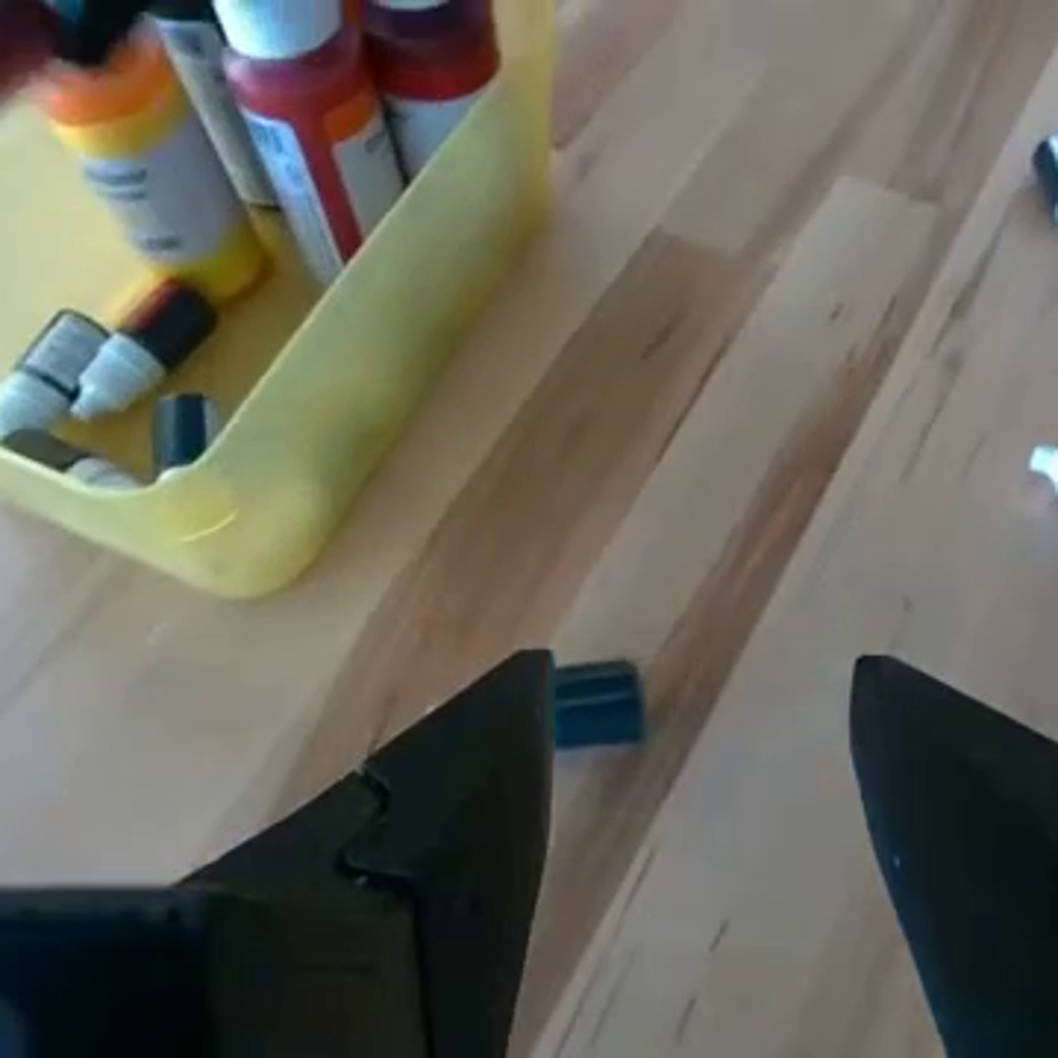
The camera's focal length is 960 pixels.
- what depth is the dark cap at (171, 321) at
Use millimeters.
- 276 millimeters.
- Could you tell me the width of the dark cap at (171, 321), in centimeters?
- 2.2 centimeters.
